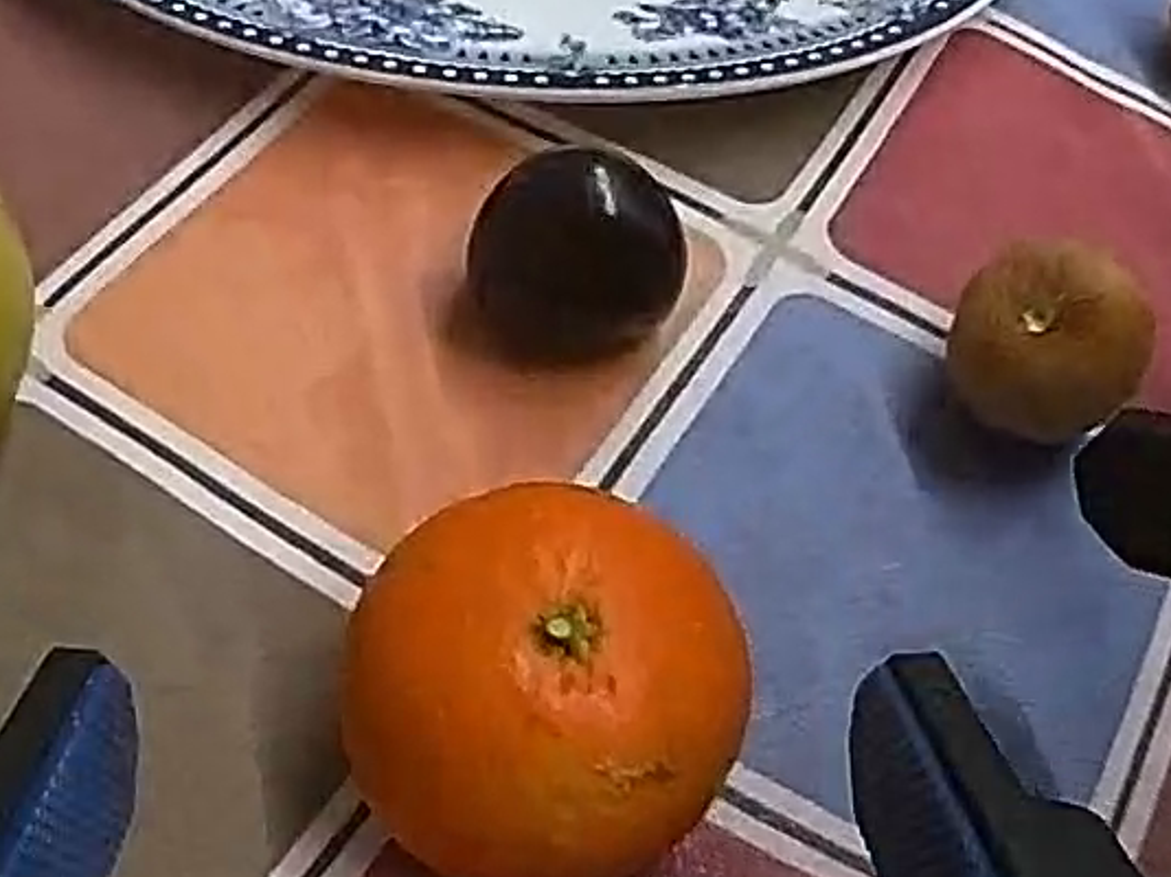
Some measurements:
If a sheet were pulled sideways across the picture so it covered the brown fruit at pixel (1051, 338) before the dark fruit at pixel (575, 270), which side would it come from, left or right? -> right
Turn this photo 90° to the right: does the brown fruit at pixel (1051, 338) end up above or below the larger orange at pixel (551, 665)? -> below
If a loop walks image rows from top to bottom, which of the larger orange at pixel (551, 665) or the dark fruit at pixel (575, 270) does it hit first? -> the dark fruit
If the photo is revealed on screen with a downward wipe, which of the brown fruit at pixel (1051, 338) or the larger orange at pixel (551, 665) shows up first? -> the brown fruit
